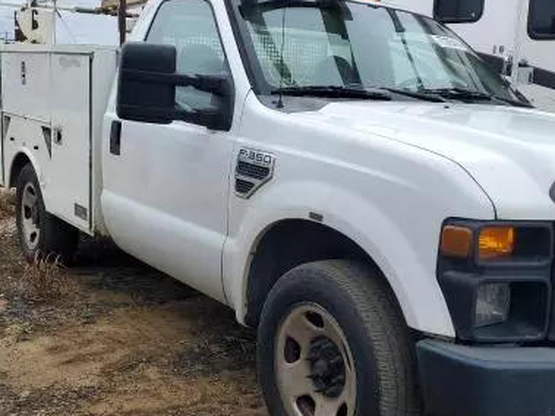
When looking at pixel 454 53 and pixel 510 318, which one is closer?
pixel 510 318

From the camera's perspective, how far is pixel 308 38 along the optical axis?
4.02m

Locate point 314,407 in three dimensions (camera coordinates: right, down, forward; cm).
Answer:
(15, 81, 327)

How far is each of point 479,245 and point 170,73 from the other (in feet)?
5.22

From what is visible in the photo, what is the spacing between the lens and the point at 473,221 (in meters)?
2.53

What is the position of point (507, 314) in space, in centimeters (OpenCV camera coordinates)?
(77, 35, 265)

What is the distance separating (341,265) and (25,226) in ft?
13.1

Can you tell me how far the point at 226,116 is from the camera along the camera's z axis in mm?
3755

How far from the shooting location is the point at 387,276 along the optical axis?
9.21 feet

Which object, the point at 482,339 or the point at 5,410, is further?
the point at 5,410

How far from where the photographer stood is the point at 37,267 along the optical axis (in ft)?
19.1

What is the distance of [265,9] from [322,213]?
1.43 meters

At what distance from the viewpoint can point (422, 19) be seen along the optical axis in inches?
188

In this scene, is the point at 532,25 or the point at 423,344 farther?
the point at 532,25

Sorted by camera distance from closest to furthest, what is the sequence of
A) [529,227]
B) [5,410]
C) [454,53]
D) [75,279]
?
[529,227]
[5,410]
[454,53]
[75,279]

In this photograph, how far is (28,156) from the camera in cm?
622

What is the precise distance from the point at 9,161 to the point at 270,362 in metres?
4.05

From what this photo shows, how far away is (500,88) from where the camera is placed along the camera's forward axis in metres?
4.60

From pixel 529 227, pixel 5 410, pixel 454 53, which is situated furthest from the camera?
pixel 454 53

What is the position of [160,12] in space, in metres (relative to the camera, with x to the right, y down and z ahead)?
(-0.66, -1.11, 4.71)

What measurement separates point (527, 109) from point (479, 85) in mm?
350

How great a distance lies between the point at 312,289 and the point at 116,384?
4.89ft

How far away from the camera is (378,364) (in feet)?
9.09
